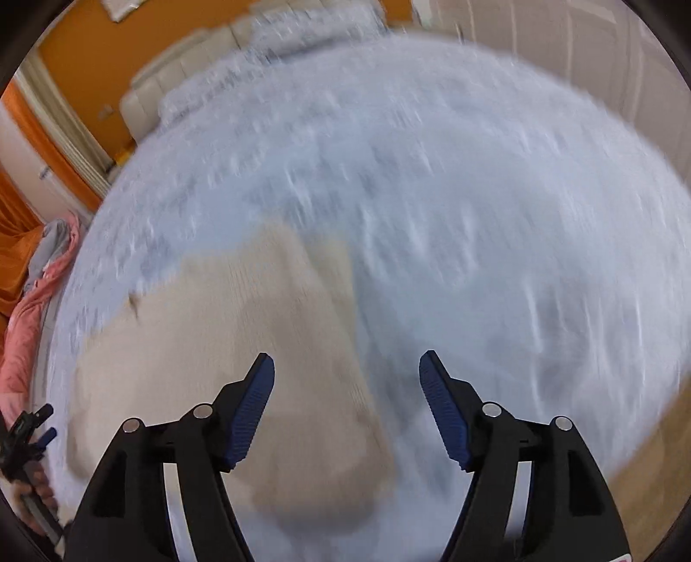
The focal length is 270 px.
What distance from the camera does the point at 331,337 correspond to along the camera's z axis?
21.3 cm

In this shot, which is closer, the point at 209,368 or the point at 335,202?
the point at 209,368

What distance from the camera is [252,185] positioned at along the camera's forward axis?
35.9 cm

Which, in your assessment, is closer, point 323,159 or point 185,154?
point 323,159

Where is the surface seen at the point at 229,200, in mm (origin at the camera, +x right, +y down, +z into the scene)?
(-176, -136, 360)

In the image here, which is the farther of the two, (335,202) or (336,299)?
(335,202)

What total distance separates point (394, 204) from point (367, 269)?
0.269 feet

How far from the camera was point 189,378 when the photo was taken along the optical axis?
217 millimetres

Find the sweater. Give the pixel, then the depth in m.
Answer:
(225, 346), 0.221 m

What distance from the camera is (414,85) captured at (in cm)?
41.8

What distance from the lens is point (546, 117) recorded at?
28.4 centimetres

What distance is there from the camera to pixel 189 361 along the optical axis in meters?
0.227

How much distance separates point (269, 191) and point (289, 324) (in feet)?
0.676

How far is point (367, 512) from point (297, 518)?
0.054 m

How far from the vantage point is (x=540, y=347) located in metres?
0.160

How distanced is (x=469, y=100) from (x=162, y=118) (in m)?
1.553

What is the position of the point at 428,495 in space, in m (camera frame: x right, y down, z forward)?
(0.055, 0.139, 0.137)

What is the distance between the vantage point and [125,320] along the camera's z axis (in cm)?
29.4
